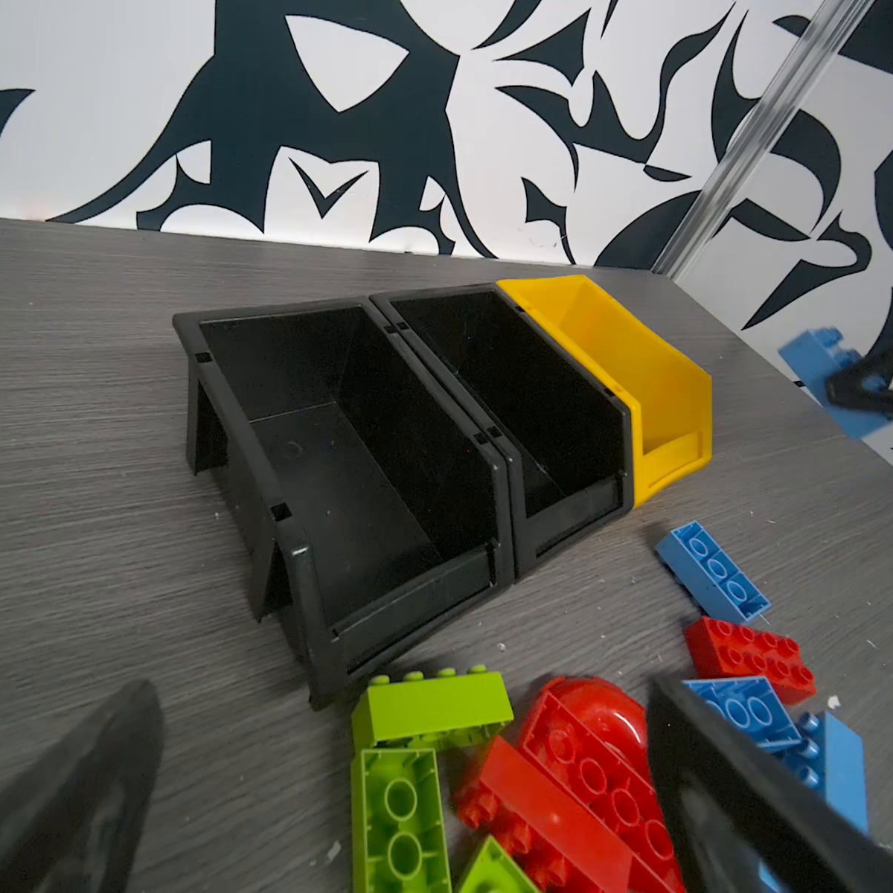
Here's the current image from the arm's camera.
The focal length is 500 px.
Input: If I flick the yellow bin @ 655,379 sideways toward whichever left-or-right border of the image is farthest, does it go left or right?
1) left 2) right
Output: 1
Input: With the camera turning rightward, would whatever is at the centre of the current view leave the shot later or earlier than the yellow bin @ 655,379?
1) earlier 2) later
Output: 1
